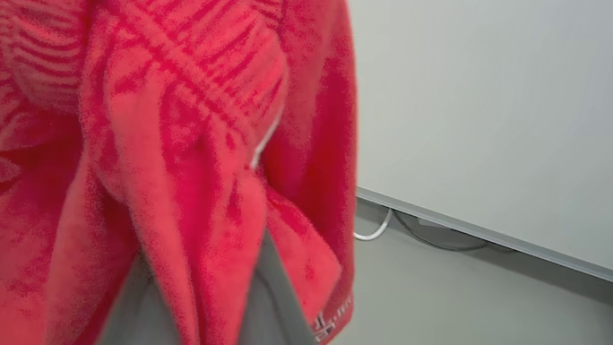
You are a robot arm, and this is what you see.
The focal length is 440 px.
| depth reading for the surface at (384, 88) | 60.2 centimeters. |
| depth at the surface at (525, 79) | 54.6 centimeters. |
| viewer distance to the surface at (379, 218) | 77.8 centimeters. |
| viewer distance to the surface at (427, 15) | 53.3 centimeters. |
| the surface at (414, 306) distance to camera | 66.0 centimeters. |
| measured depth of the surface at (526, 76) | 54.3 centimeters. |
